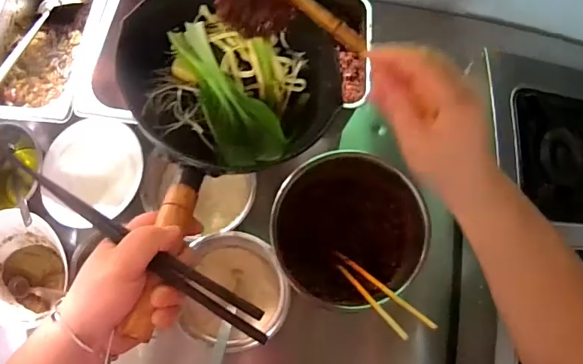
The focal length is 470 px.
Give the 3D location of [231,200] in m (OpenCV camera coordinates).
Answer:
(-0.076, 0.024, 0.587)

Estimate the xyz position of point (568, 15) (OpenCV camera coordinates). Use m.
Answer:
(0.486, -0.280, 0.662)

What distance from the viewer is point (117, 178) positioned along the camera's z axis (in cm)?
58.5

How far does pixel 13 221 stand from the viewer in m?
0.524

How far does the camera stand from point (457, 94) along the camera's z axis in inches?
11.16

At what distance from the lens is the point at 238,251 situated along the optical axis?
588mm

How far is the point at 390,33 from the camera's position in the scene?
75.0 cm

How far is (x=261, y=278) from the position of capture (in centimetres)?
57.2

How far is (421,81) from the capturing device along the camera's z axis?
284 millimetres

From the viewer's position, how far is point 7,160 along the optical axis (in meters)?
0.604

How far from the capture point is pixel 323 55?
0.470 m

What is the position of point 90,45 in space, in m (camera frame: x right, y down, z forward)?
(-0.248, -0.170, 0.522)
